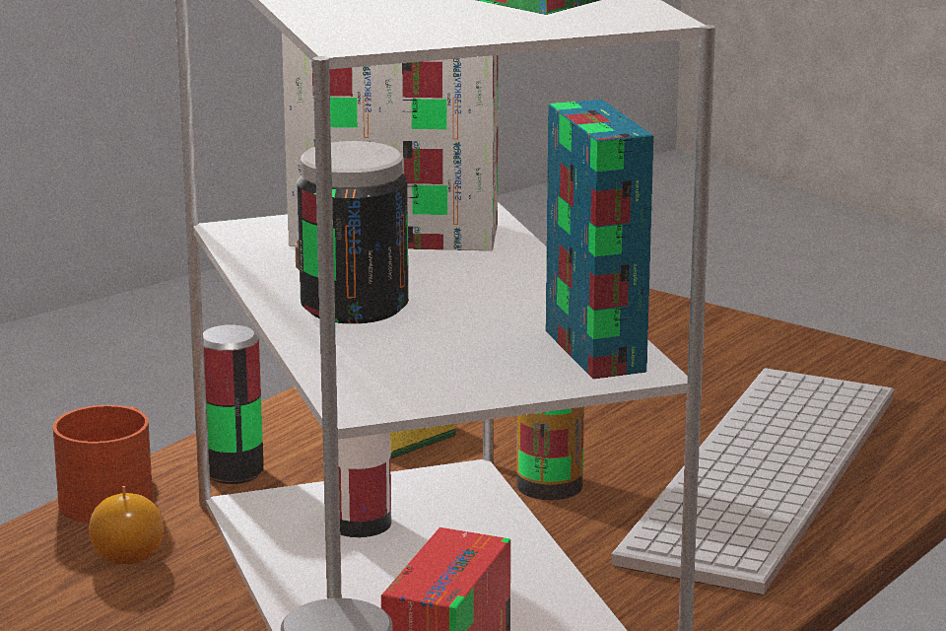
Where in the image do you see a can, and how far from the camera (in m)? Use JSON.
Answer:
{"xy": [234, 403], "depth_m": 1.988}

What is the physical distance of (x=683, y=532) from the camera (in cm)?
160.8

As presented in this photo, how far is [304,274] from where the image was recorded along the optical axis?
5.501 ft

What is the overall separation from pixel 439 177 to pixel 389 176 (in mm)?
164

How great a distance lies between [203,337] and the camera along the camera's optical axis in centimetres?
198.5

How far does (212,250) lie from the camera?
182.5cm

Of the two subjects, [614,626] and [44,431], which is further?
[44,431]

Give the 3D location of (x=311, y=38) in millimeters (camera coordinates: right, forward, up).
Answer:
(-103, 1450, 176)

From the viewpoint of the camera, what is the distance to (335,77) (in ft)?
5.844

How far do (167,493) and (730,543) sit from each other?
0.499 m

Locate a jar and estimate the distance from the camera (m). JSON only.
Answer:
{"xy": [358, 232], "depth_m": 1.642}

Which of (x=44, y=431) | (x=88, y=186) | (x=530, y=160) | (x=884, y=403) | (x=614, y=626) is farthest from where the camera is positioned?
(x=530, y=160)

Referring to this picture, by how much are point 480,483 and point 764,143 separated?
3694 mm

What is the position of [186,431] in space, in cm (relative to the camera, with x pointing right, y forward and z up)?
(-52.4, 417.2, -21.2)

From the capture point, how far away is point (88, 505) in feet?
6.369

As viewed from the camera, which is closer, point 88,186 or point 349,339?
point 349,339

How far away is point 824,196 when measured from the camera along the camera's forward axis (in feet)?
17.936

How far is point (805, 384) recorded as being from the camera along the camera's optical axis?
2.190m

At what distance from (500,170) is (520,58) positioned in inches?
10.67
